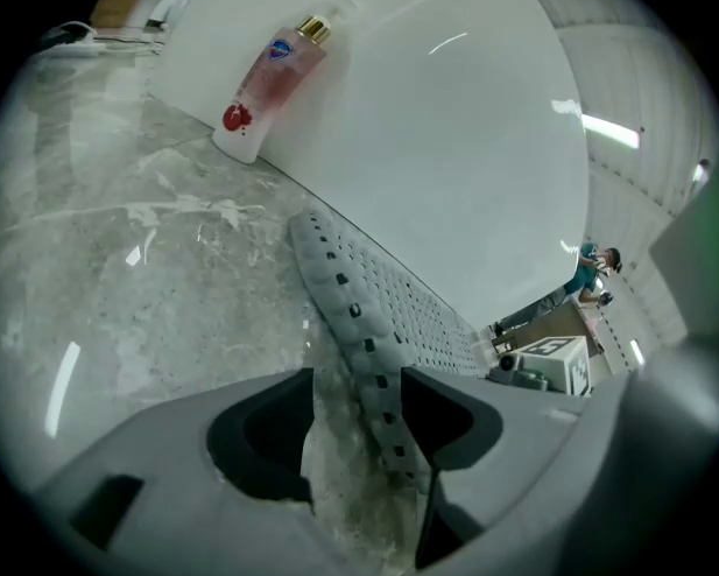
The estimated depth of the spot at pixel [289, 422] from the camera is 0.078 metres.
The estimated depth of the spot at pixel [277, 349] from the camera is 0.126 metres.
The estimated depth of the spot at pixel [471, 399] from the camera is 0.063 metres.
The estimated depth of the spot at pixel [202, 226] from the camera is 0.119 metres.
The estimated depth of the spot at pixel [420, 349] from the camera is 0.286 metres.
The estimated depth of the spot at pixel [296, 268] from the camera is 0.180 metres.
